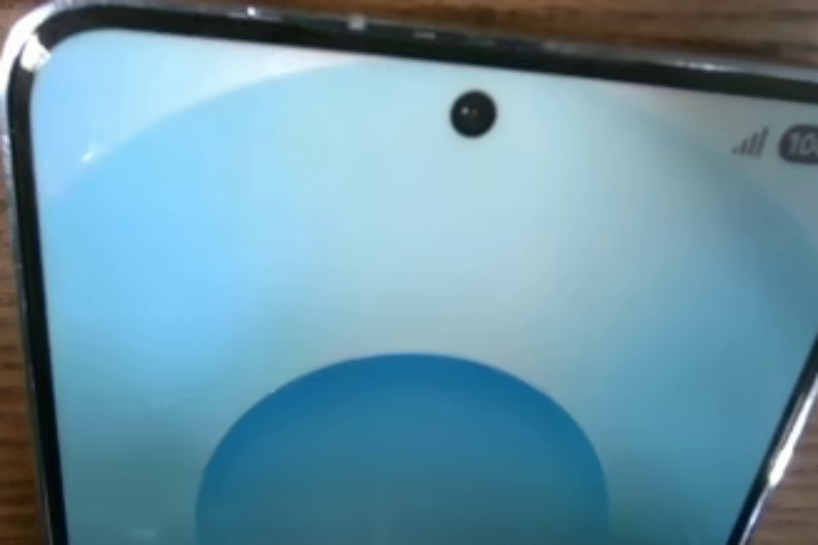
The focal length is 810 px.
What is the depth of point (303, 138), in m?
0.061
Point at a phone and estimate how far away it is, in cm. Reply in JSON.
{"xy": [441, 271], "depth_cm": 6.6}
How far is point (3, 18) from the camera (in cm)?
6.4
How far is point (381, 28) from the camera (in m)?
0.059
